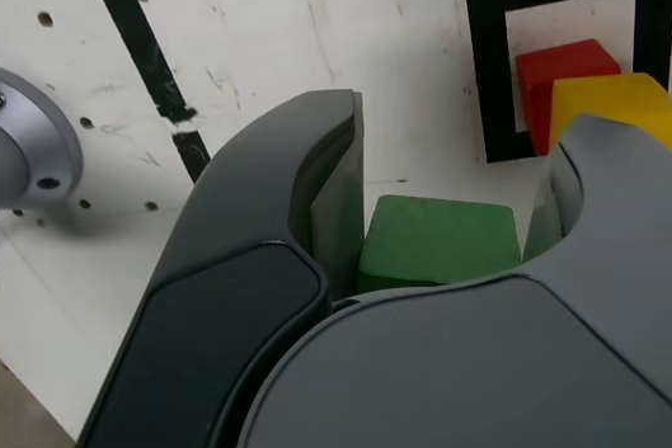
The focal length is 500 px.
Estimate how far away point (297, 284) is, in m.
0.069
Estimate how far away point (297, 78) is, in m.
0.279
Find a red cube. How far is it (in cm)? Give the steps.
Location: (584, 59)
Opposite edges: (524, 113), (591, 39)
Span in pixels = √((591 - 524)² + (113 - 39)²) = 100 px
Actual span ≈ 4.8 cm
Distance = focal length · actual span / span in pixels = 500 · 4.8 / 100 = 24.0 cm
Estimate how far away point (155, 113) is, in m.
0.304
